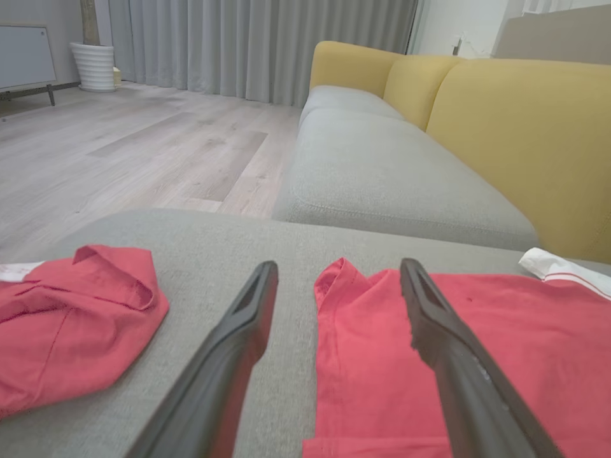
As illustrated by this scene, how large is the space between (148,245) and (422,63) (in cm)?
187.1

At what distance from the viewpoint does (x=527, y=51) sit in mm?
1274

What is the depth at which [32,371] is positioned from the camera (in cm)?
17.9

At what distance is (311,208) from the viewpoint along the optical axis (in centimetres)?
58.9

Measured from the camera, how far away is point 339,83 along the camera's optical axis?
8.688ft

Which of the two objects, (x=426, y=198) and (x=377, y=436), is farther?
(x=426, y=198)

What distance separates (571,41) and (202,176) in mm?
1578

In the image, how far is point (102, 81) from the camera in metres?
2.896

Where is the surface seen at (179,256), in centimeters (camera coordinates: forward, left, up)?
(33.6, 13.1, -2.9)

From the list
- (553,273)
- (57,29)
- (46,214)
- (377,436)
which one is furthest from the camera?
(57,29)

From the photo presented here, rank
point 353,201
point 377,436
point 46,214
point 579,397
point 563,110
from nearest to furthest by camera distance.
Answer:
point 377,436 → point 579,397 → point 353,201 → point 563,110 → point 46,214

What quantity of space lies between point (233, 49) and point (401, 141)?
3.083 meters

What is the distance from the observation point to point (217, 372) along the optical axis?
0.067 meters

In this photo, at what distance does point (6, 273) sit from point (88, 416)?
13.1 centimetres

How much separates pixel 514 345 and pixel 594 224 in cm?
51.1

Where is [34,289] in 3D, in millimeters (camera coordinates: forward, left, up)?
(209, 174, -39)

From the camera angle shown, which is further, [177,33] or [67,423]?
[177,33]

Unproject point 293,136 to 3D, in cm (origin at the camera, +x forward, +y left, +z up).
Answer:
(243.9, 9.0, 70.9)

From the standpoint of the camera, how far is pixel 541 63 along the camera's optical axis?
0.827 metres

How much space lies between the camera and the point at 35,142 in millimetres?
1650

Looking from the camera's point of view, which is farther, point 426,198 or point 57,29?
point 57,29

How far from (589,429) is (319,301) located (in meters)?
0.219

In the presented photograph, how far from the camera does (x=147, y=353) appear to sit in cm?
22.8
